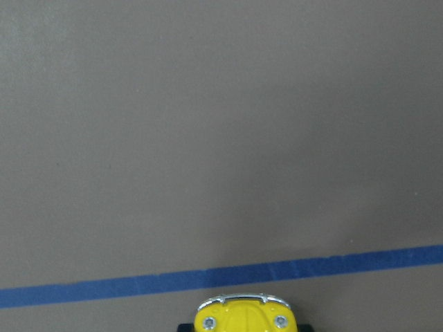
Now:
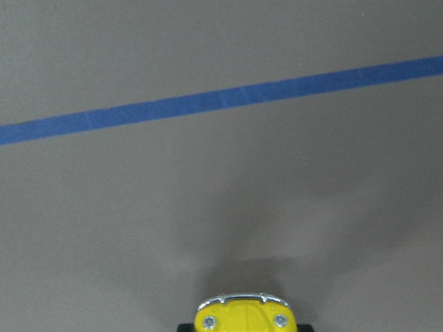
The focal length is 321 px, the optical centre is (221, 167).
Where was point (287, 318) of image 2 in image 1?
moved
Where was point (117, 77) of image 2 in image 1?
[166, 237]
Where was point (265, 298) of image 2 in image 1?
moved
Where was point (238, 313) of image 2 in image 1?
moved
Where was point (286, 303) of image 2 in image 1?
moved
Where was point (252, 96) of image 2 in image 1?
[300, 264]
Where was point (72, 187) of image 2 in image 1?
out of view
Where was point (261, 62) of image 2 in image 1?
[310, 230]
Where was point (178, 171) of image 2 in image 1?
out of view
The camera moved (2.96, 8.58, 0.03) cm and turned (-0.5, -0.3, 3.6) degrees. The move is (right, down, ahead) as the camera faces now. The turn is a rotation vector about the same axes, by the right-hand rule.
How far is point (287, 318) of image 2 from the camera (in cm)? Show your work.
Match in image 1: it moved, so can't triangulate
Depth by eye ≈ 13.7 cm
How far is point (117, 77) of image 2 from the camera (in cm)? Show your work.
Match in image 1: (166, 237)
Lens distortion: small
Without the rotation = (166, 237) rotated by (0.5, 0.3, -3.6) degrees = (172, 237)
Shift in y = 237 - 77 = 160 px
Pixels from centre = 237 - 167 = 70 px
Depth = (focal length * move down - pixels from centre * move ahead) / shift = (321 * 8.58 - 70 * 0.03) / 160 = (2754.18 - 2.1) / 160 = 2752.08 / 160 = 17.2 cm
